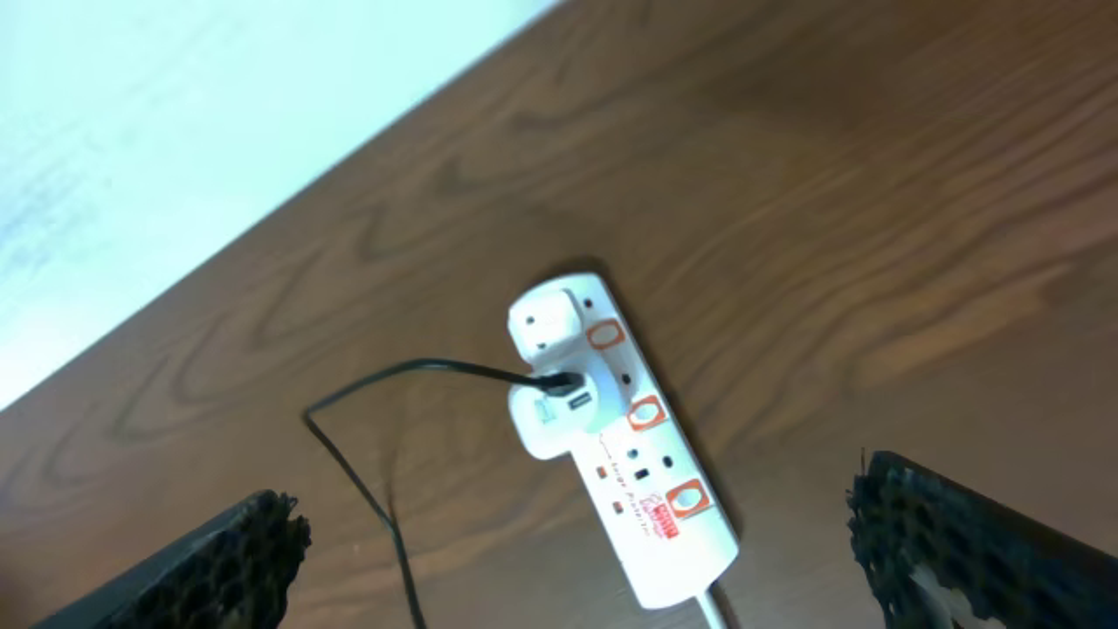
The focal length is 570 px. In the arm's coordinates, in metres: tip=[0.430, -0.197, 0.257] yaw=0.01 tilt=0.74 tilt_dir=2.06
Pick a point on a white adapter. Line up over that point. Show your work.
White adapter: at (612, 425)
Spot straight below the gripper: (730, 457)
Gap right in the image ≈ -0.068 m
Gap up in the image ≈ 0.019 m
Image right, in the arm's axes = (cos(yaw), sin(yaw)) = (cos(0.01), sin(0.01)) = (1.000, 0.010)
Image up, in the arm's axes = (-sin(yaw), cos(yaw)) = (-0.010, 1.000)
Move = gap right × image right + gap up × image up = -0.068 × (1.000, 0.010) + 0.019 × (-0.010, 1.000) = (-0.068, 0.018) m
New position = tip + move = (0.430, -0.197) + (-0.068, 0.018) = (0.362, -0.179) m
Length of the move = √((-0.068)² + 0.018²) = 0.070 m
Already lined up (within 0.02 m)? 0.070 ≥ 0.02, so no
